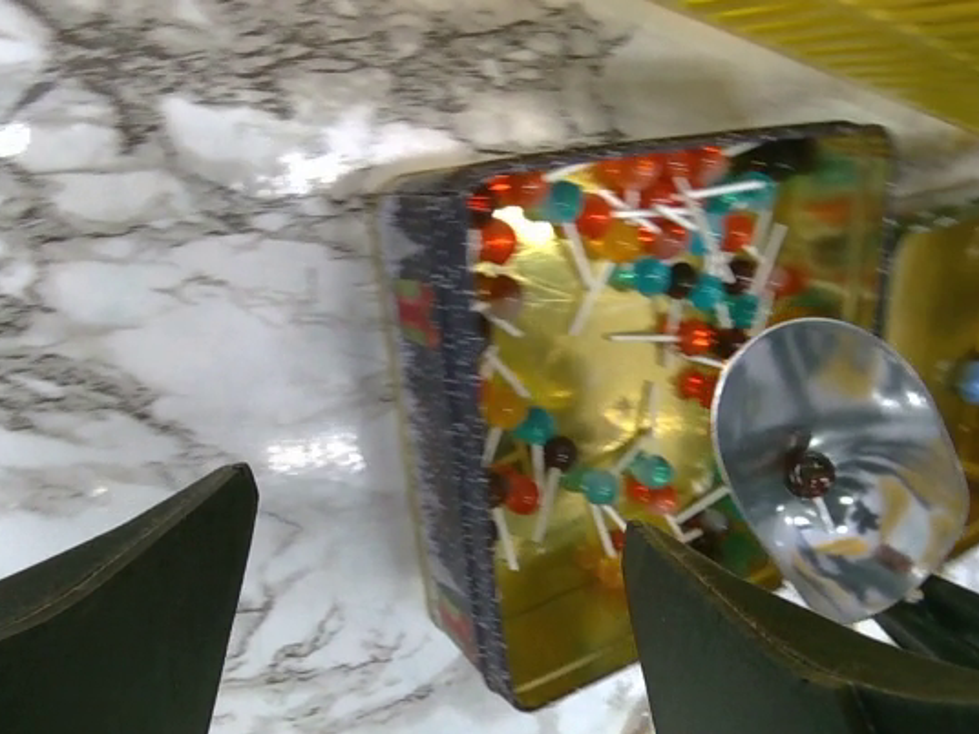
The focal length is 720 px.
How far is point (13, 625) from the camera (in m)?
0.081
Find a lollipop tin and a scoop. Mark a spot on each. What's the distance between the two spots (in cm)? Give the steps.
Lollipop tin: at (578, 291), depth ≈ 25.3 cm
Scoop: at (833, 448), depth ≈ 22.3 cm
Difference across the image ≈ 9.4 cm
Depth difference = 25.3 - 22.3 = 3.0 cm
Distance = √(difference across the image² + depth difference²) = √(9.4² + 3.0²) = 9.9 cm
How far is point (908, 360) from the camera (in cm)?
36.9
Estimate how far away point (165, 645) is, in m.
0.109
